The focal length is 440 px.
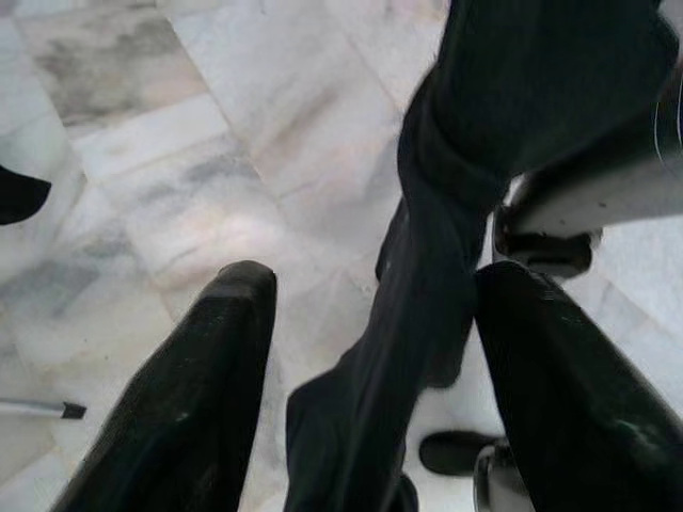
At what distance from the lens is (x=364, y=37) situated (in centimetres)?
96.0

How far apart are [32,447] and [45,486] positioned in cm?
7.0

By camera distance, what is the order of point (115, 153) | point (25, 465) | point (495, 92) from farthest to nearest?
point (115, 153), point (25, 465), point (495, 92)

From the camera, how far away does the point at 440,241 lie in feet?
0.311

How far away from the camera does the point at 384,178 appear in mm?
847

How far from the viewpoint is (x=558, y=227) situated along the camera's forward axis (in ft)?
1.237

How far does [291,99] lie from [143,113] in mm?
317

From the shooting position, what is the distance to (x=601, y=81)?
0.271 feet

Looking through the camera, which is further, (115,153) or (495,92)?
(115,153)

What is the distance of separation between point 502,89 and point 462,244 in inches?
1.28

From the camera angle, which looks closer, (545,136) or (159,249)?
(545,136)

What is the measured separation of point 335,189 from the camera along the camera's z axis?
0.843m

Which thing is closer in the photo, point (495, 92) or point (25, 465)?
point (495, 92)

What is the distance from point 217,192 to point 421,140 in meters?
0.801

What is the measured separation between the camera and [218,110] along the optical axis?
2.978 ft

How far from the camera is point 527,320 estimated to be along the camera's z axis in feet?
0.241

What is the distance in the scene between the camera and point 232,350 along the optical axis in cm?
6.5

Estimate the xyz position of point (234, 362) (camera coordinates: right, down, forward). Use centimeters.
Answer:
(-1.6, 1.6, 6.4)

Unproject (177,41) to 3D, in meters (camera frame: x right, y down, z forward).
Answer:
(-0.375, -0.482, 0.964)

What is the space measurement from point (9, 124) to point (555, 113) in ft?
3.784

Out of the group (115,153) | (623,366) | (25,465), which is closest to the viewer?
(623,366)

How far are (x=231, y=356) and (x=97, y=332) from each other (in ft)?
2.778

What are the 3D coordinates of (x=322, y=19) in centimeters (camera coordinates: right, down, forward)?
(-4.9, -53.7, 97.7)
